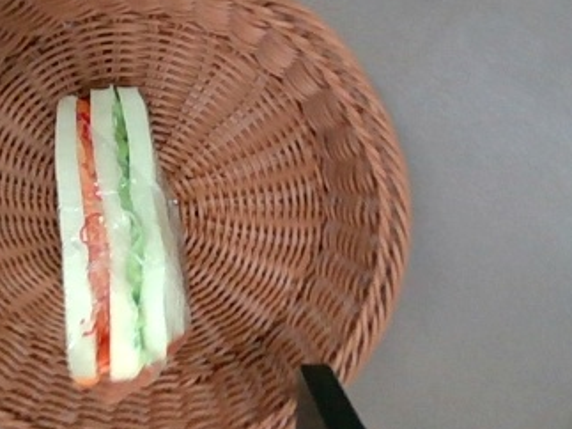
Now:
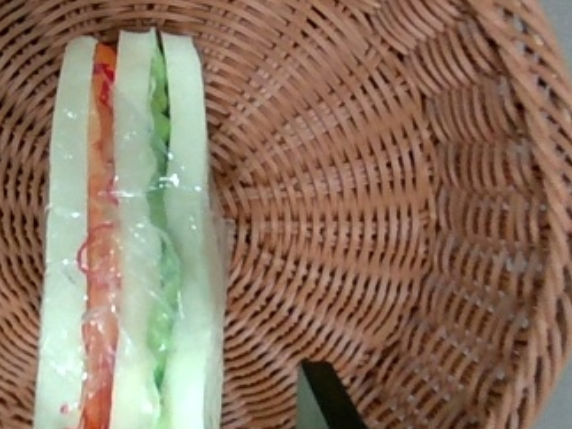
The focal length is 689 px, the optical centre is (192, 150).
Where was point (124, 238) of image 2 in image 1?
[107, 219]
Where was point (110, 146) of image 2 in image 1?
[92, 164]
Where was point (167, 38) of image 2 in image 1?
[122, 90]
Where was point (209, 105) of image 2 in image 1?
[156, 129]
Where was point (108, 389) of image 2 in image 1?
[108, 307]
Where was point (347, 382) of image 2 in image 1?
[285, 305]
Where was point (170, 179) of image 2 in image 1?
[132, 181]
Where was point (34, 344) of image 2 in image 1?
[66, 308]
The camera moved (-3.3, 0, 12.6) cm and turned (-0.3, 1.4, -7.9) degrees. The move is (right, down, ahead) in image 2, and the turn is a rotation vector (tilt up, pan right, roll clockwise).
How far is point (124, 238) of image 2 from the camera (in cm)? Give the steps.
In image 1: (107, 219)
Lens distortion: small
With the camera's turn undone = (107, 219) rotated by (0.3, -1.4, 7.9) degrees = (81, 202)
Parallax in x = 81 - 124 = -43 px
Pixels from centre = 81 - 192 = -111 px
Depth = (focal length × move right - pixels from centre × move ahead) / parallax = (689 × (-3.3) - (-111) × 12.6) / (-43) = (-2273.7 - (-1398.6)) / (-43) = -875.1 / (-43) = 20.4 cm
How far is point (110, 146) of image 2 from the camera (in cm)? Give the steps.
In image 1: (92, 164)
Lens distortion: small
With the camera's turn undone = (92, 164) rotated by (0.3, -1.4, 7.9) degrees = (74, 145)
Parallax in x = 74 - 110 = -36 px
Pixels from centre = 74 - 192 = -118 px
Depth = (focal length × move right - pixels from centre × move ahead) / parallax = (689 × (-3.3) - (-118) × 12.6) / (-36) = (-2273.7 - (-1486.8)) / (-36) = -786.9 / (-36) = 21.9 cm
